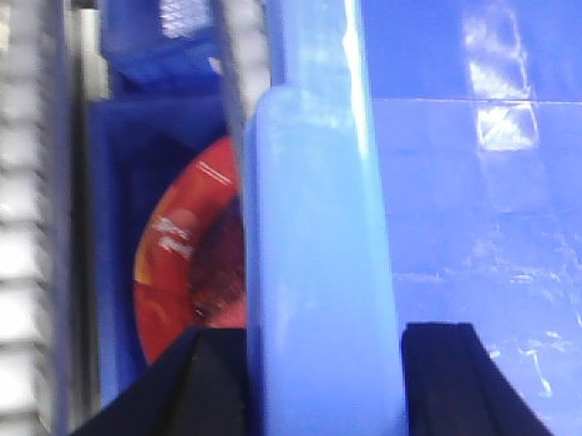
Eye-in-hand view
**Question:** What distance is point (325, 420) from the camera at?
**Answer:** 0.086 metres

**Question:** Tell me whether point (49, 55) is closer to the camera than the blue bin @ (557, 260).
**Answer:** No

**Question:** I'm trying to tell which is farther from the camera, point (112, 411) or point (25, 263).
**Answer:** Point (25, 263)

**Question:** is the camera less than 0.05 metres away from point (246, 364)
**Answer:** No

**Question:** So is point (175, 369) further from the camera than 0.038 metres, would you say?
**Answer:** Yes

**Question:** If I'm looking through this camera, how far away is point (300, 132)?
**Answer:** 0.105 metres

